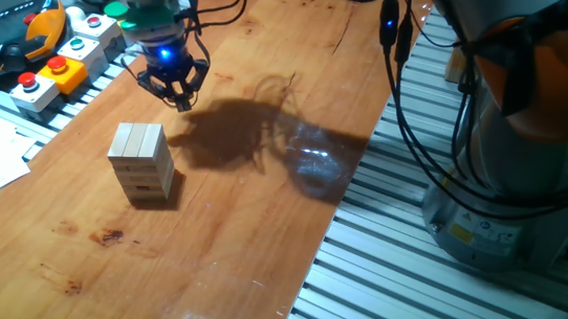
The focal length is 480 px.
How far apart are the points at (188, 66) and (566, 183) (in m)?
0.628
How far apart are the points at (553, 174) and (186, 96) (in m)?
0.623
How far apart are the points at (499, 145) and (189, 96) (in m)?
0.551
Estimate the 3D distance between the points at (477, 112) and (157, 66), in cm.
52.3
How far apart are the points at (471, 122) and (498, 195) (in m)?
0.111
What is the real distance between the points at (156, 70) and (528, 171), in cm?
61.9
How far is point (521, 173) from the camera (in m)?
0.653
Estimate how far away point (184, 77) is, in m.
0.890
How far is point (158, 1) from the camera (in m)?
0.742
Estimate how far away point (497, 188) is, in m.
0.666
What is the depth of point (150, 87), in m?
0.887
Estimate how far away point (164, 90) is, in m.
0.914
